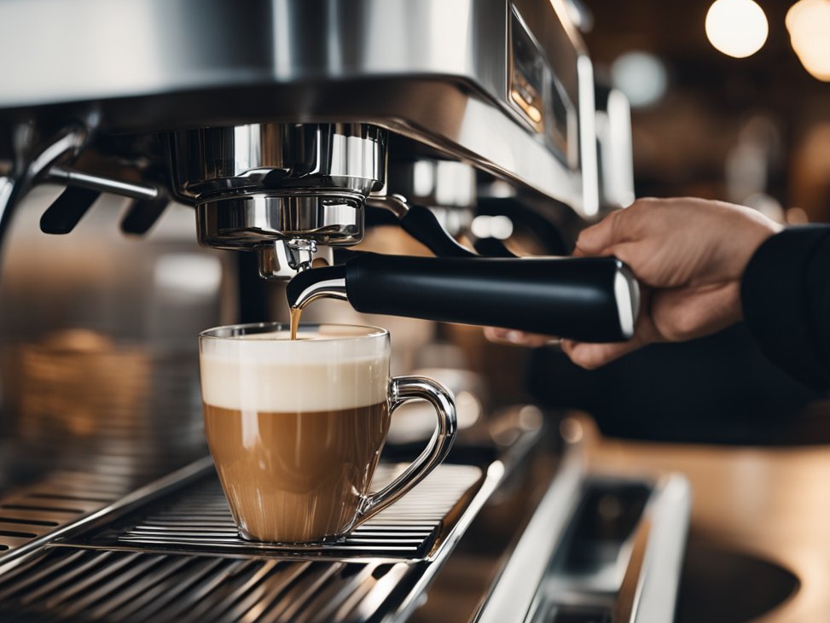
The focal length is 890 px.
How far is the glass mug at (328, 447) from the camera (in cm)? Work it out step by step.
Edges: (205, 433), (456, 433)
Physical size ≈ 11.8 cm
Size in the image = 456 - 205 = 251 px
Distance = focal length · physical size / size in the image = 890 · 11.8 / 251 = 41.8 cm
